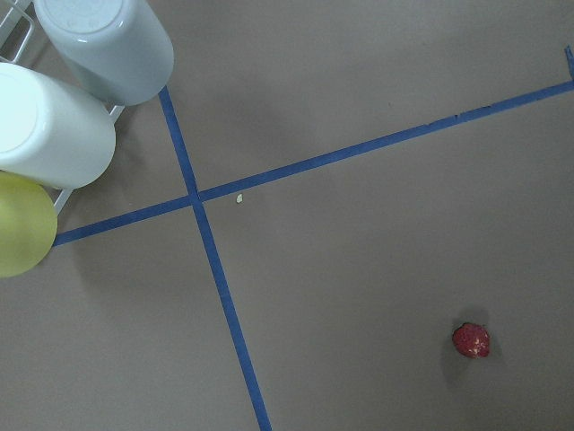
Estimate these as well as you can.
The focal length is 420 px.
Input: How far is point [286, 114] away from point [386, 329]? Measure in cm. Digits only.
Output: 22.5
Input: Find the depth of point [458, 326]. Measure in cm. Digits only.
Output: 39.8
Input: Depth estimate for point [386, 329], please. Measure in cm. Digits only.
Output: 39.3
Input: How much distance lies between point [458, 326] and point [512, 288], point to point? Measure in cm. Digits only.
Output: 6.5
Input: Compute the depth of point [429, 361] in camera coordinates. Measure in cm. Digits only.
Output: 39.4
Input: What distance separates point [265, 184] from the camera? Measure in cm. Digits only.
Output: 39.5
